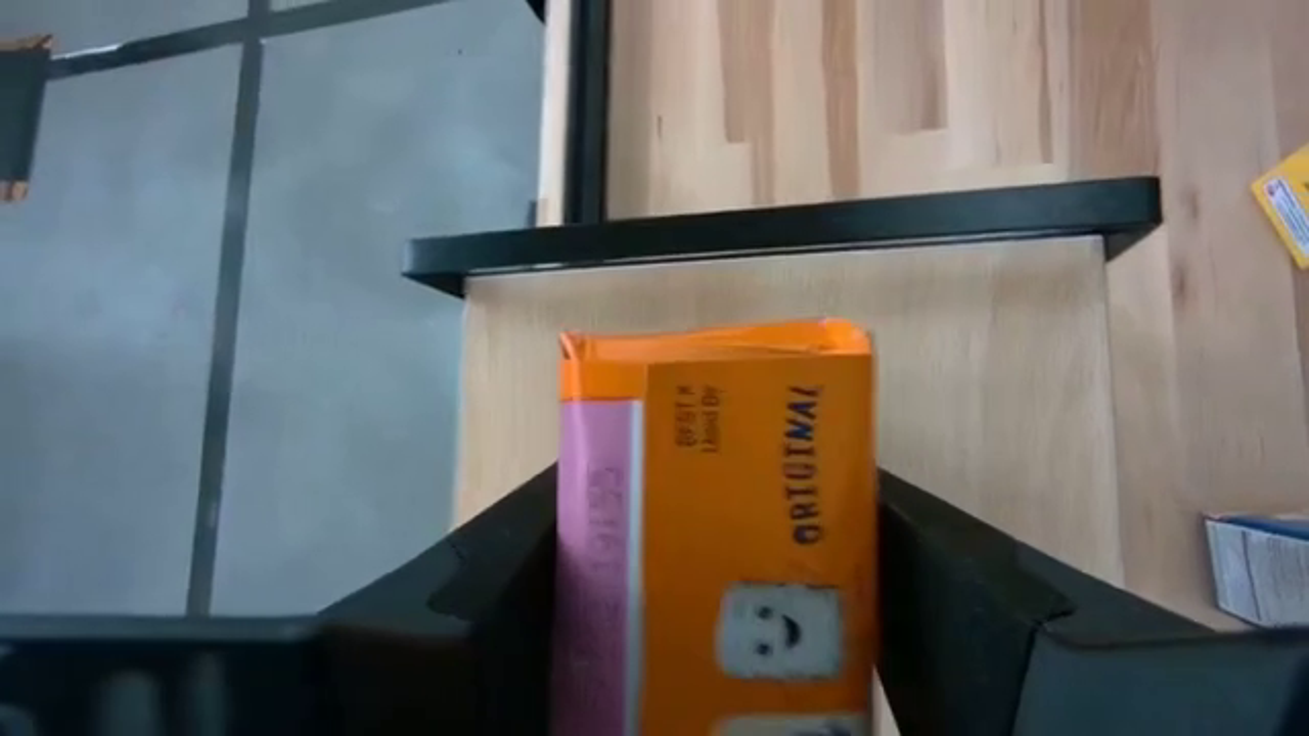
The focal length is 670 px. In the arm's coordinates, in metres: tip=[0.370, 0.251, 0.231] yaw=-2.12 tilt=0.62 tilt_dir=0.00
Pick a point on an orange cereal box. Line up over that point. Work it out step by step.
Orange cereal box: pixel (716, 534)
Where the gripper would land: (719, 488)
Offset right in the picture: about 0.008 m
Offset up in the picture: about -0.005 m
Picture right, in the arm's axes = (cos(yaw), sin(yaw)) = (cos(-2.12), sin(-2.12)) = (-0.522, -0.853)
Picture up, in the arm's axes = (-sin(yaw), cos(yaw)) = (0.853, -0.522)
Move = offset right * picture right + offset up * picture up = 0.008 * (-0.522, -0.853) + (-0.005) * (0.853, -0.522) = (-0.008, -0.004) m
New position = tip + move = (0.370, 0.251) + (-0.008, -0.004) = (0.362, 0.247) m
Distance to move = sqrt((-0.008)^2 + (-0.004)^2) = 0.009 m
Lined up before the move (within 0.02 m)? 0.009 < 0.02, so yes
